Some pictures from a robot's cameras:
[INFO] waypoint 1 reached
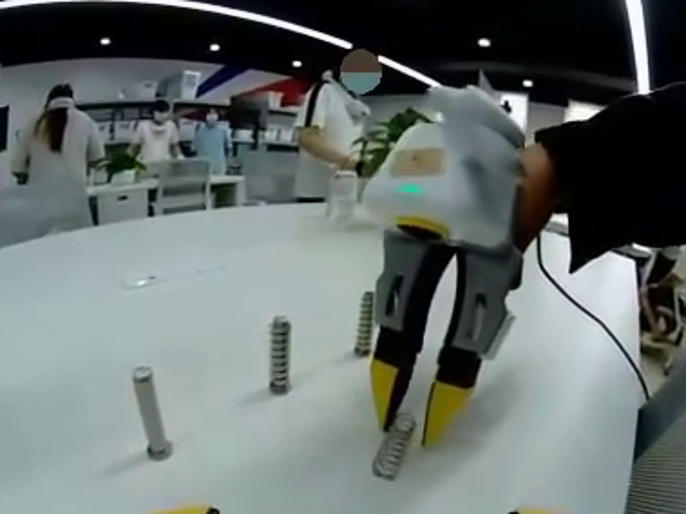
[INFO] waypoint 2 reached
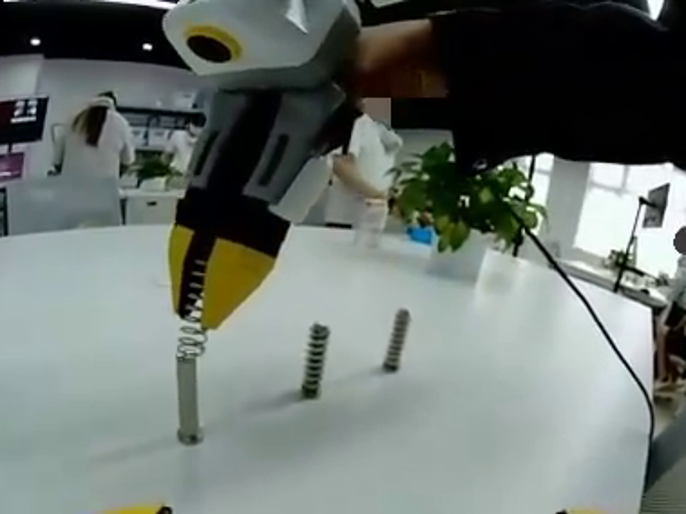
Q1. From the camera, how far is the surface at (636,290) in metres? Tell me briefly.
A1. The scene depth at the surface at (636,290) is 2.31 metres.

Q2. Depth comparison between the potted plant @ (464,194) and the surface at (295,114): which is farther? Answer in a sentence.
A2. Between the potted plant @ (464,194) and the surface at (295,114), the object deeper in the scene is the potted plant @ (464,194).

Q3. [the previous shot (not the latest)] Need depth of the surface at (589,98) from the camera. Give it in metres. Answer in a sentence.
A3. From the lens, the surface at (589,98) is about 4.28 metres away.

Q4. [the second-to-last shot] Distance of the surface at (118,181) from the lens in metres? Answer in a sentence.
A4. The distance between the lens and the surface at (118,181) is 3.00 metres.

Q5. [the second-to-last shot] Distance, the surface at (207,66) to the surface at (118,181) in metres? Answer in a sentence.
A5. A straight line from the surface at (207,66) to the surface at (118,181) would be 2.88 metres long.

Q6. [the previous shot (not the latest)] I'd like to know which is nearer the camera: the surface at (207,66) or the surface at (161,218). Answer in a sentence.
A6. In the depth comparison of the surface at (207,66) and the surface at (161,218), the closer one is the surface at (161,218).

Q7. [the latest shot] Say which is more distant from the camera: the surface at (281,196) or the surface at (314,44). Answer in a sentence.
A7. As for the surface at (281,196) and the surface at (314,44), the farther away is the surface at (281,196).

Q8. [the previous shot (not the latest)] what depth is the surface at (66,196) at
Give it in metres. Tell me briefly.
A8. The scene depth at the surface at (66,196) is 1.16 metres.

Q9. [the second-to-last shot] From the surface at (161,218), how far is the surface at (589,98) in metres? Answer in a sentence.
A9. Measured point to point, the surface at (161,218) and the surface at (589,98) are 5.55 metres apart.

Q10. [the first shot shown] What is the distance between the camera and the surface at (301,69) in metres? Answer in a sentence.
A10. Relative to the camera, the surface at (301,69) sits at a depth of 5.73 metres.

